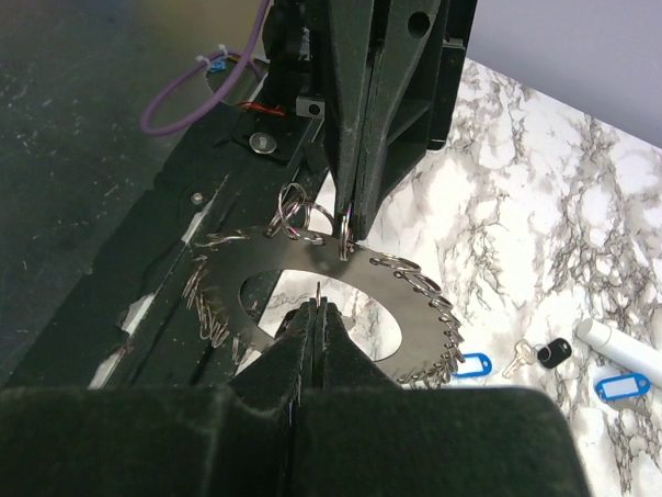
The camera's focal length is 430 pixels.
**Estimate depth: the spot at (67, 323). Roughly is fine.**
Along the camera's viewing axis, the spot at (67, 323) is 35 cm out.

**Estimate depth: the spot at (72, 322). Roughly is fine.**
Along the camera's viewing axis, the spot at (72, 322) is 35 cm out.

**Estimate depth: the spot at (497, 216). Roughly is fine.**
Along the camera's viewing axis, the spot at (497, 216) is 52 cm out.

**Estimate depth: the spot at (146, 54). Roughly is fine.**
Along the camera's viewing axis, the spot at (146, 54) is 51 cm out.

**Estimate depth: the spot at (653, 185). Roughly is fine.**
Along the camera's viewing axis, the spot at (653, 185) is 63 cm out.

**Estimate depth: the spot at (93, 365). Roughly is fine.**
Along the camera's viewing axis, the spot at (93, 365) is 34 cm out.

